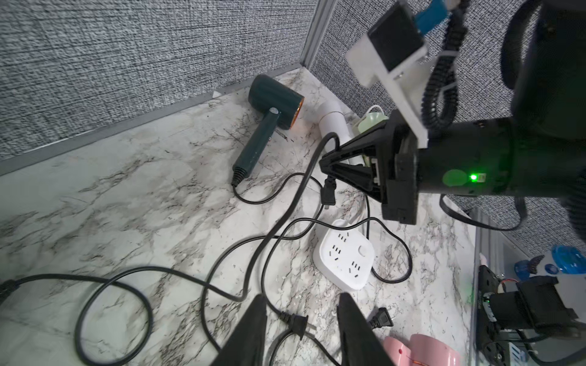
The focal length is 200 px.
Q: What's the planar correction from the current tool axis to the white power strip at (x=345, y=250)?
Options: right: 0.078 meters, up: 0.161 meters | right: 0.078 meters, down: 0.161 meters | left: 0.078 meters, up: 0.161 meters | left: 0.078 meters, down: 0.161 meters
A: right: 0.078 meters, down: 0.161 meters
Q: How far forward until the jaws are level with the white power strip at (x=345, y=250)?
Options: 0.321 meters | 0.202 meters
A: 0.202 meters
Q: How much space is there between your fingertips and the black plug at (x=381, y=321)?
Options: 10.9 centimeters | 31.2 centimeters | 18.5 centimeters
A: 31.2 centimeters
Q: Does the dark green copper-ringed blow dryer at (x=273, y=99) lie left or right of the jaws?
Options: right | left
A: left
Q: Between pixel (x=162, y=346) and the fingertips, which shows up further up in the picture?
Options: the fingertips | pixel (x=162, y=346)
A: the fingertips
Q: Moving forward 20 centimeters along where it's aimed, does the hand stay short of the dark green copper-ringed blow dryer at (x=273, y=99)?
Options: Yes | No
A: Yes
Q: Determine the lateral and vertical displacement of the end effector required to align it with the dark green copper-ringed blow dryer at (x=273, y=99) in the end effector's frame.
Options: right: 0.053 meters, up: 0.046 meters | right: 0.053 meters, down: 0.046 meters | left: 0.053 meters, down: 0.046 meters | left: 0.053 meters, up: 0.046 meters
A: left: 0.053 meters, up: 0.046 meters
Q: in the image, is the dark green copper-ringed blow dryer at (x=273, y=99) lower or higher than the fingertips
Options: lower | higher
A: higher
